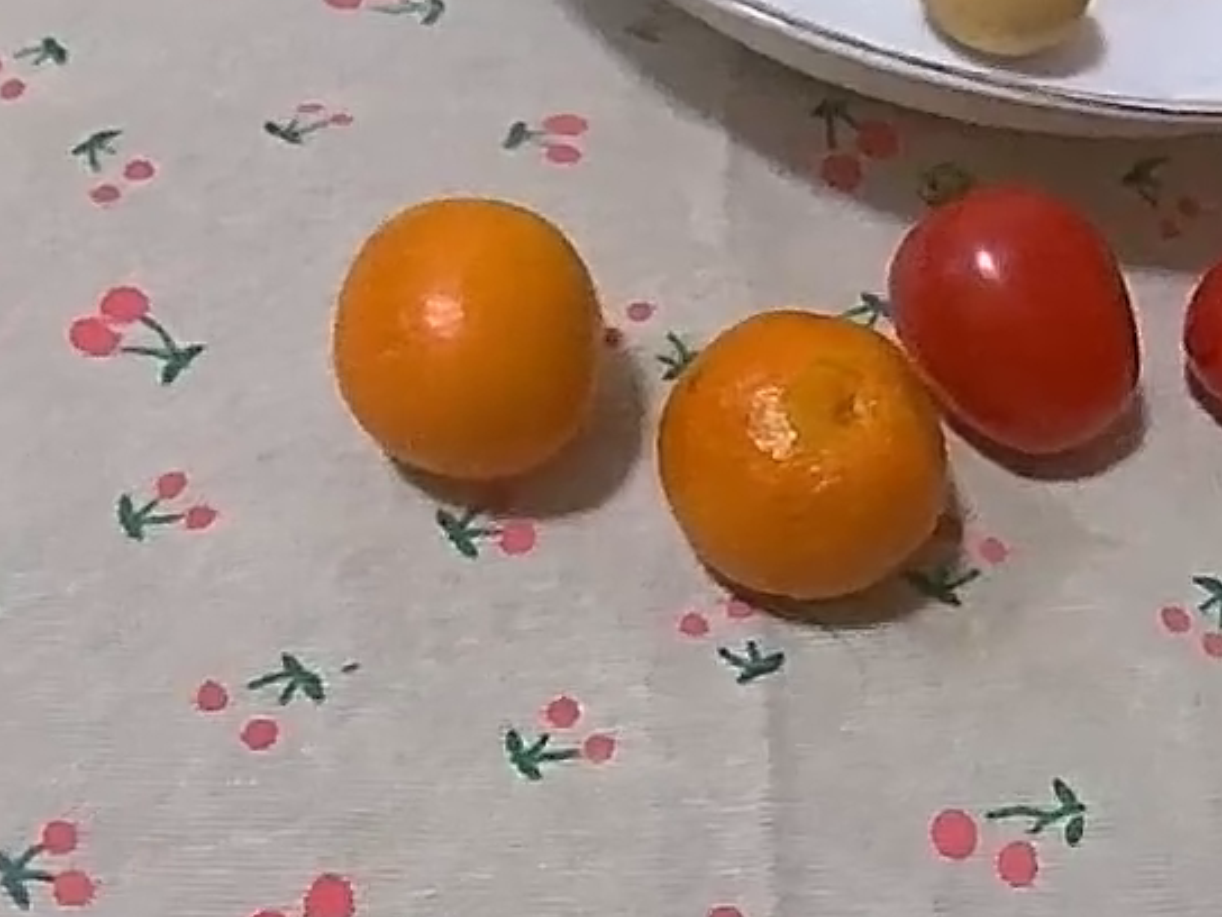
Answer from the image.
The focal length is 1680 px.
Input: A person stands in front of the camera, facing it. Which of their hands, right or left, is farther from the red tomato located at (1016, 315)?
Output: right
Input: In the camera image, which one lacks the other on its left side: the red tomato located at (1016, 315) or the orange located at (805, 459)?
Output: the orange
